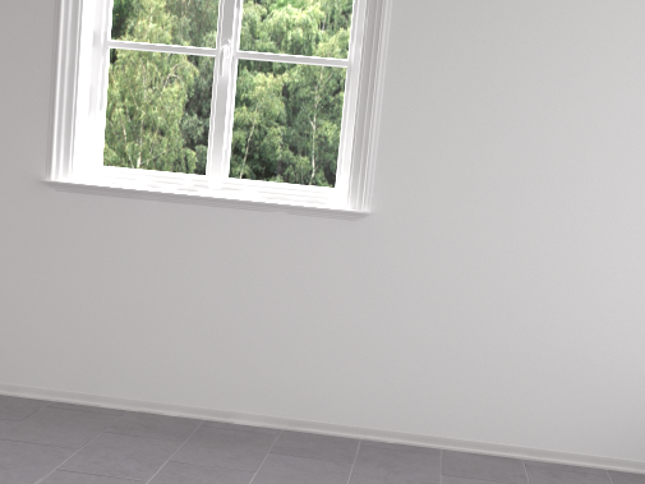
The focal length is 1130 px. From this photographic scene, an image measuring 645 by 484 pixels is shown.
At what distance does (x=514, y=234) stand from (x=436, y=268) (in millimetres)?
307

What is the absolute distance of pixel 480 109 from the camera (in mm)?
4138

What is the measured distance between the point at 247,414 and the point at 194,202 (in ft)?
2.73

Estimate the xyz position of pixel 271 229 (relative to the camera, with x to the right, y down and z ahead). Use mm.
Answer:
(-192, -47, 4249)

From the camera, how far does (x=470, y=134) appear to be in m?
4.15

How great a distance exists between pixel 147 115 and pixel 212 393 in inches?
44.2

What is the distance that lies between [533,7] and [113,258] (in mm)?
1793

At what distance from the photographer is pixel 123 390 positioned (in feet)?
14.3

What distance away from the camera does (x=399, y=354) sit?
4231mm

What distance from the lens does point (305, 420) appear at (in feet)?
14.1

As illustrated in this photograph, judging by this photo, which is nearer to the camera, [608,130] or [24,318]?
[608,130]

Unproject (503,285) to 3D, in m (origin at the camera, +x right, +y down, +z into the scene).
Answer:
(0.66, 0.16, 4.17)

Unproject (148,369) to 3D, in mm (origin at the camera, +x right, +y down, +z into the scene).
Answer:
(-672, 493, 4339)

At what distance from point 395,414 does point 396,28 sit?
1.42 metres

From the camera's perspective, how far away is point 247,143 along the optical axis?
4.45 meters

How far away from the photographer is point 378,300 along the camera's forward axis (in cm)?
422

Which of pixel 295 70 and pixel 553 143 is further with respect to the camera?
pixel 295 70

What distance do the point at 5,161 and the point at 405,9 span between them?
1.61 meters

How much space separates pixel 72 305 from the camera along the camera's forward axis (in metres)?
4.35

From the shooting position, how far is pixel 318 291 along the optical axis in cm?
425

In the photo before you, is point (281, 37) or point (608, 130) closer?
point (608, 130)
